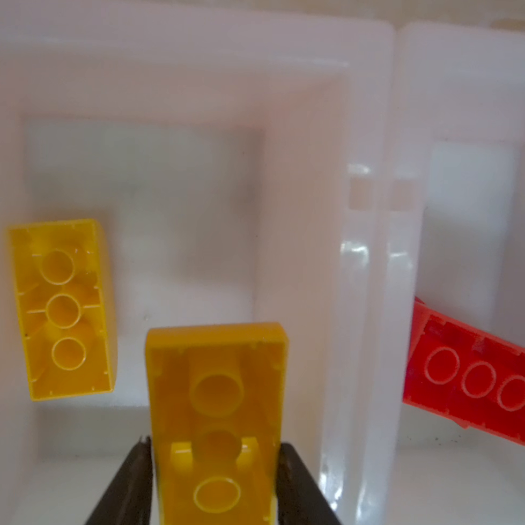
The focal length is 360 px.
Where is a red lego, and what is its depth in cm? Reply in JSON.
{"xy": [476, 378], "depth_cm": 12.9}
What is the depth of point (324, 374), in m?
0.093
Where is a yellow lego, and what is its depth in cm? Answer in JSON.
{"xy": [215, 369], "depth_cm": 8.3}
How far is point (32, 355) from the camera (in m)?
0.138
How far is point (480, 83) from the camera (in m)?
0.084
